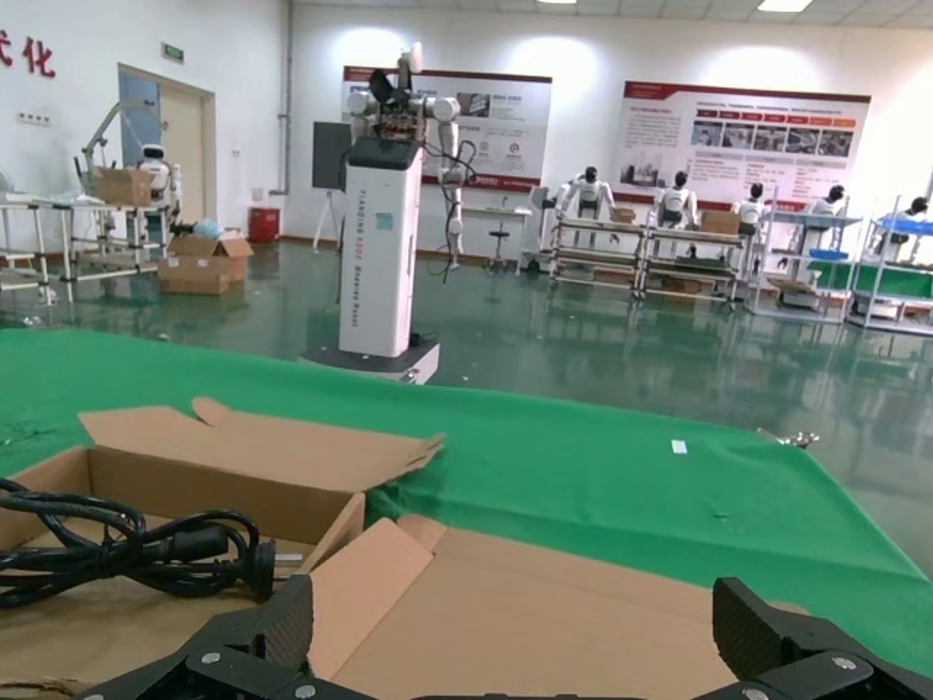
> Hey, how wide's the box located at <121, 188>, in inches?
11.9 in.
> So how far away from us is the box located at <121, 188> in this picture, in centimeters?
478.7 cm.
